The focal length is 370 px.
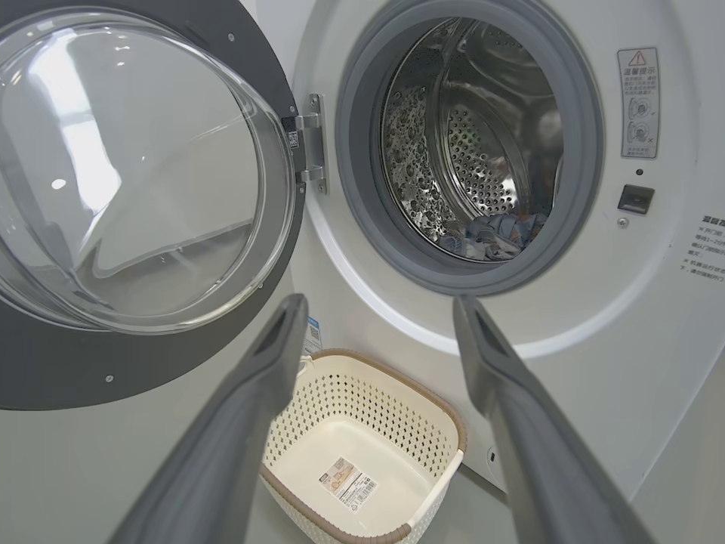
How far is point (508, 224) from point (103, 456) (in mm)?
843

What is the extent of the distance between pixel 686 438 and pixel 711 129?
0.667 meters

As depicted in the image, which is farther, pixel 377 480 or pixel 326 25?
pixel 377 480

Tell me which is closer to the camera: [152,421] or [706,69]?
[706,69]

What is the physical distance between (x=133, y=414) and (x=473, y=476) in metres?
0.666

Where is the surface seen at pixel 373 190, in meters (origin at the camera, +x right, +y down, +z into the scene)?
(0.019, -0.128, 0.586)

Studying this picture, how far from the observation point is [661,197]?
0.298 m

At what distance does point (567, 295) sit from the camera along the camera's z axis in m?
0.381

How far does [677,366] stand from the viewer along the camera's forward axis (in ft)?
1.031

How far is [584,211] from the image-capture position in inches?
13.59

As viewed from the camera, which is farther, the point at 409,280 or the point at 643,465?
the point at 409,280

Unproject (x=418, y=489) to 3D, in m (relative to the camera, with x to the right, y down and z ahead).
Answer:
(0.090, 0.349, 0.561)

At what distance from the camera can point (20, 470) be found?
23.47 inches

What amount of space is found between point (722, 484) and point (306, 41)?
0.946 m

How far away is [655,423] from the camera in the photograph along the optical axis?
1.126ft

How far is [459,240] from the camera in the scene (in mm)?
619

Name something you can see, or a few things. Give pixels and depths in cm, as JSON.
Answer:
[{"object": "basket", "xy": [364, 363], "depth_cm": 62.4}, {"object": "clothes", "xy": [492, 230], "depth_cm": 66.5}]

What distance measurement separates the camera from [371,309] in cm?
59.0
